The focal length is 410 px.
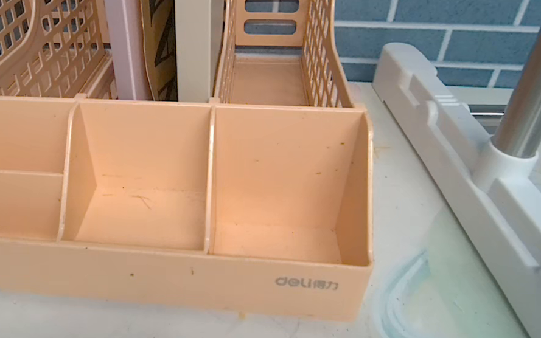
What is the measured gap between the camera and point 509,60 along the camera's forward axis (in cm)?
47.5

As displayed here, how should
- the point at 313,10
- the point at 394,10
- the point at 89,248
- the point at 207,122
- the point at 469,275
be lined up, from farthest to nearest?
1. the point at 394,10
2. the point at 313,10
3. the point at 469,275
4. the point at 207,122
5. the point at 89,248

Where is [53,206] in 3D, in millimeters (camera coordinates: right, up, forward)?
(-128, -21, 226)

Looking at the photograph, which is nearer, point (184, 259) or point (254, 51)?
point (184, 259)

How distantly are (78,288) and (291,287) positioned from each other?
0.115 metres

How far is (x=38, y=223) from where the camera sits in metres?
0.234

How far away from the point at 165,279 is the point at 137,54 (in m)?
0.114

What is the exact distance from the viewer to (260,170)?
9.65 inches

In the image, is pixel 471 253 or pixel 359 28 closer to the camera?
pixel 471 253

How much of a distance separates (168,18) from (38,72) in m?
0.160

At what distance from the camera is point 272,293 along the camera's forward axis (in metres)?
0.219

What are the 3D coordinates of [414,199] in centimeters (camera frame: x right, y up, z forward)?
(9.9, -1.8, 32.0)

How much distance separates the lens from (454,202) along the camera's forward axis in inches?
12.23

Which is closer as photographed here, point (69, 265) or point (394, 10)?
point (69, 265)

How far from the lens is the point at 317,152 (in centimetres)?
23.7

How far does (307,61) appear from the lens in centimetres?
40.7

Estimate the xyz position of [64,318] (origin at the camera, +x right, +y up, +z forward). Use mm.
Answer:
(-115, -78, 222)

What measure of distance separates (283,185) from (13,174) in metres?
0.157

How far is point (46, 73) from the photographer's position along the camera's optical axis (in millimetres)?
327

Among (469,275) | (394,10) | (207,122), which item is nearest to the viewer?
(207,122)

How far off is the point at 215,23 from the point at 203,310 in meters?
0.148

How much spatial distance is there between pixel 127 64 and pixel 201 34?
0.045m

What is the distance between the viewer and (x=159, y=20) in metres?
0.222
